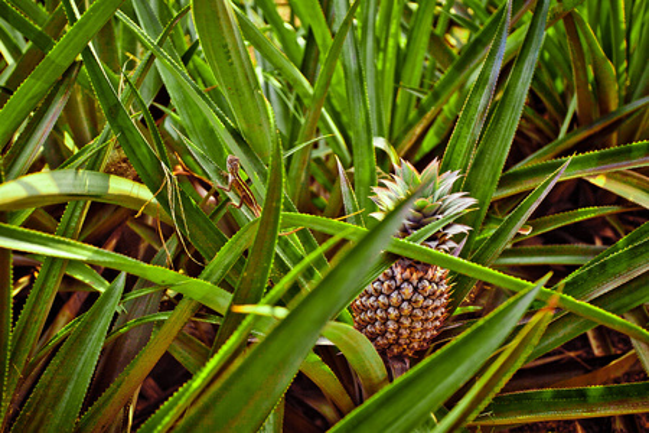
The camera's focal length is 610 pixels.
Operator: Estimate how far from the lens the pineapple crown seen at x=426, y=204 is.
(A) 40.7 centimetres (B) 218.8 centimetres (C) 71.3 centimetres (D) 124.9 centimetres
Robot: C
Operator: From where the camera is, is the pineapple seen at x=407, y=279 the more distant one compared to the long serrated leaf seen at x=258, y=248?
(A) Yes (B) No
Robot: A
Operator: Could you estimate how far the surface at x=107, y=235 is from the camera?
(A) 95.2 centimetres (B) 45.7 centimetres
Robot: A
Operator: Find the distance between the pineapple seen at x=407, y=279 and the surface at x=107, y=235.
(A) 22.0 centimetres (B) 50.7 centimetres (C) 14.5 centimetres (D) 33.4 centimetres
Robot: B
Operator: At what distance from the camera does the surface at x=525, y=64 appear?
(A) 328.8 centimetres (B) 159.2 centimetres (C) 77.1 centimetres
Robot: C
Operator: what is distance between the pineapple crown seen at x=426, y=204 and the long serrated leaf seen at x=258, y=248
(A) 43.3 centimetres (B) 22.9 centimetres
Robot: B
